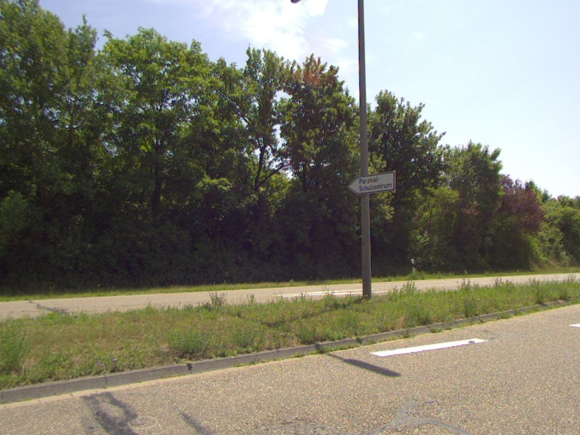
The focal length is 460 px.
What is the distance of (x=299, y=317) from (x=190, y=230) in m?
17.8

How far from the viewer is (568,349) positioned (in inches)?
266

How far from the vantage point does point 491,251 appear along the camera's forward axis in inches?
1612

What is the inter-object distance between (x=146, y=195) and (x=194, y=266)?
5.80 metres

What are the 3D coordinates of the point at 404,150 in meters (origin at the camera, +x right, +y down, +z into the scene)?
(8.15, -4.60, 34.11)

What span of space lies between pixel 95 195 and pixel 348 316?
19053 millimetres

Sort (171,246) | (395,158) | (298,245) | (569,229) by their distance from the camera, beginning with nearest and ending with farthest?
1. (171,246)
2. (298,245)
3. (395,158)
4. (569,229)

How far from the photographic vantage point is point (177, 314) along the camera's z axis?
330 inches

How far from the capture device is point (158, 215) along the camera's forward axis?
2568 centimetres

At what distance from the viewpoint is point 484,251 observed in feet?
133

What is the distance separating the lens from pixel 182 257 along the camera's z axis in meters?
23.2

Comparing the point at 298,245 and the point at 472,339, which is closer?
the point at 472,339

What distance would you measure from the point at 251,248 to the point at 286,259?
228 centimetres

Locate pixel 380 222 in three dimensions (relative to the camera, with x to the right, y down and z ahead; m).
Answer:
(6.37, 0.37, 33.38)

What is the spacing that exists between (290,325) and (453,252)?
109 feet

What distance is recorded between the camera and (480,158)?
39788mm

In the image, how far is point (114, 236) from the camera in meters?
21.4

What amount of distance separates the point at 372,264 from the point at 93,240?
18.2m

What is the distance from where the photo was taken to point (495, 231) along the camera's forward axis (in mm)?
40603

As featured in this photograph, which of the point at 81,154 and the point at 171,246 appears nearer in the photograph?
the point at 81,154

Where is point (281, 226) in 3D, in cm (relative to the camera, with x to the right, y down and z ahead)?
(-55, 55, 2809)

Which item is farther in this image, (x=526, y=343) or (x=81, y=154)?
(x=81, y=154)

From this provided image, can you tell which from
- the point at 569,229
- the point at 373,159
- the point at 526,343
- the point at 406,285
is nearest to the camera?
the point at 526,343
